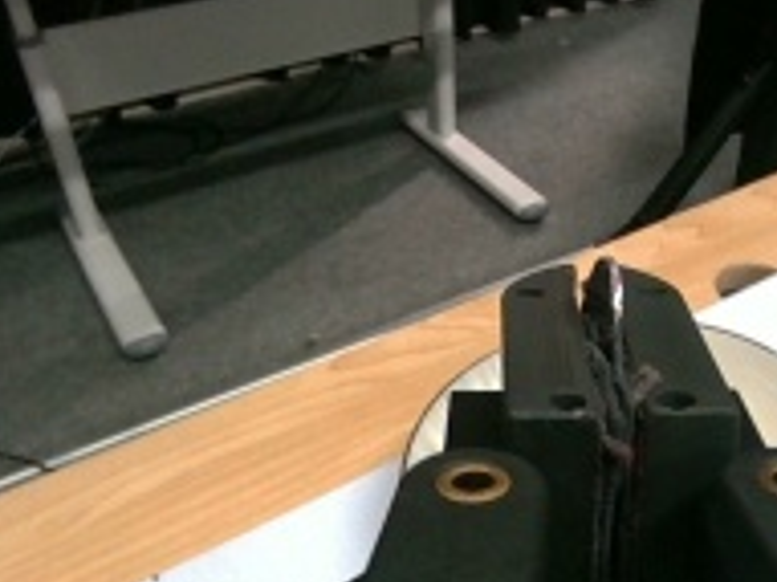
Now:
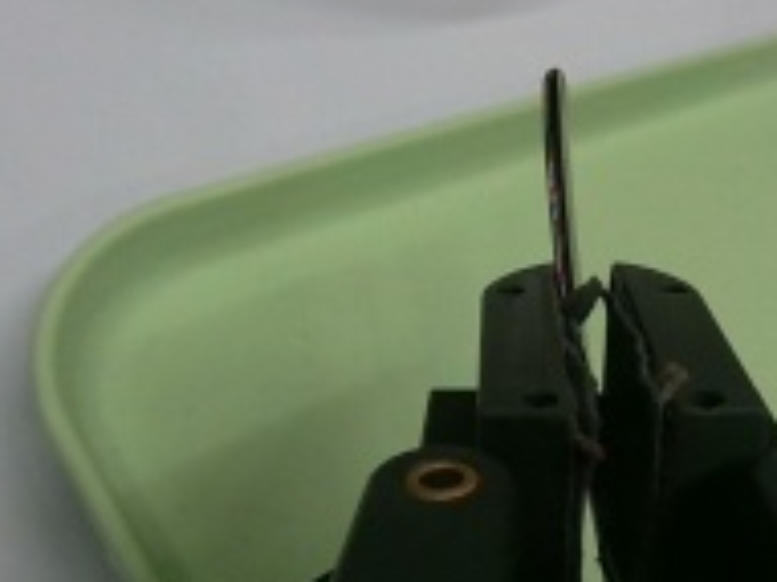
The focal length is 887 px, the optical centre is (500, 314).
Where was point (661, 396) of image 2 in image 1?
on the gripper
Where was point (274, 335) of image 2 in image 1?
out of view
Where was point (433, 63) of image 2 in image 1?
out of view
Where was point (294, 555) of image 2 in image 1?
out of view
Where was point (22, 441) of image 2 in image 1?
out of view
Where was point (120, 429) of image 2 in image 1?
out of view
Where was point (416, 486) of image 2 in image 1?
on the gripper
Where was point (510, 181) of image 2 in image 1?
out of view
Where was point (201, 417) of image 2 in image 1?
out of view
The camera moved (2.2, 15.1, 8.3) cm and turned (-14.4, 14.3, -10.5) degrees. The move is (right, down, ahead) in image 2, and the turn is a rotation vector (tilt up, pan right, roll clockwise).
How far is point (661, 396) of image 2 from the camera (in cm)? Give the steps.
Same point in image 1: it moves with the camera, so can't triangulate
Depth by eye ≈ 8.1 cm
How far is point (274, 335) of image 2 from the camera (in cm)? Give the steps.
Same point in image 1: out of view, so can't triangulate
Depth by eye ≈ 15.6 cm
